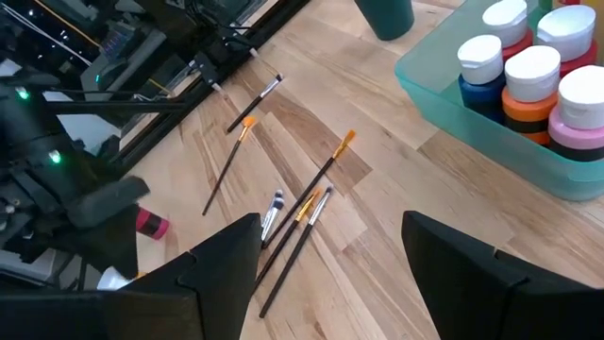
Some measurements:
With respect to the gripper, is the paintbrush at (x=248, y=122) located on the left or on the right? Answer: left
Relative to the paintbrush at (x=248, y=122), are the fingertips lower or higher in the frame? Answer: lower
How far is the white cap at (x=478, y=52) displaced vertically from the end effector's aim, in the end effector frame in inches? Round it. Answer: up by 2
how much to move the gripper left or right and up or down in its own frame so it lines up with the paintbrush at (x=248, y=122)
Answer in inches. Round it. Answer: left by 4 and down by 2
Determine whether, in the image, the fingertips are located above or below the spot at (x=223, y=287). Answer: above
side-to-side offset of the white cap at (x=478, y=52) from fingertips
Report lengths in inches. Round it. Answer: right by 4
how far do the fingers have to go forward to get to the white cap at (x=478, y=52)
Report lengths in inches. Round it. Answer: 5
